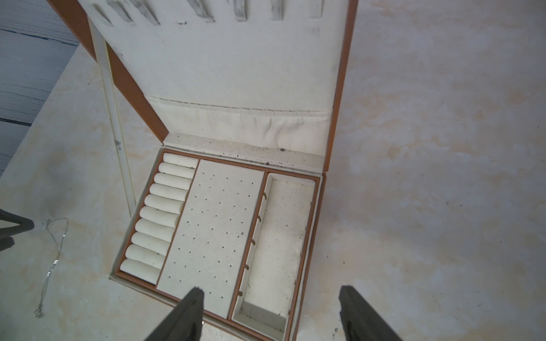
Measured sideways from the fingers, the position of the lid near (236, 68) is three centimetres to the left.
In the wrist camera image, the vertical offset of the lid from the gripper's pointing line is ten centimetres up.
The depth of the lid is sixteen centimetres.
